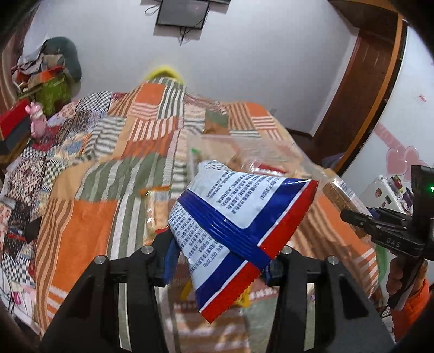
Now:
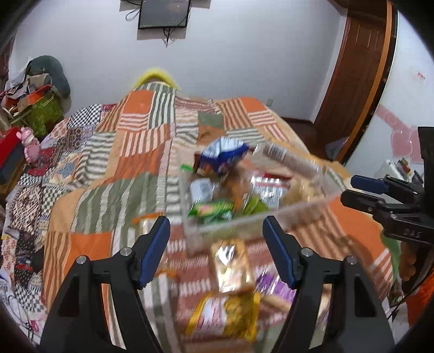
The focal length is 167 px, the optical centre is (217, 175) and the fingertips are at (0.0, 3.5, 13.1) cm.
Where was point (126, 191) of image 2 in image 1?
[136, 166]
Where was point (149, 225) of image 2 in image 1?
[155, 196]
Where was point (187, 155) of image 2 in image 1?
[194, 144]
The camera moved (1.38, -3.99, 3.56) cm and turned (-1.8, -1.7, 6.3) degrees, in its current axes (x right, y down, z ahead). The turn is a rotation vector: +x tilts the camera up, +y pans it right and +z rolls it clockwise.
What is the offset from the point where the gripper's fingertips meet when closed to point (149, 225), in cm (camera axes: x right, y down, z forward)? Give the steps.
Same point in image 1: (155, 196)
Lens distortion: too large to triangulate
Depth by eye ≈ 23.2 cm
Right of the camera ≈ -10.5 cm
Down from the camera ≈ 7.6 cm
Offset = (right, down, depth) − fingertips = (-10.5, 7.6, 23.2) − (0.0, 3.5, 13.1) = (-10.5, 4.1, 10.1) cm
Between the fingers? no
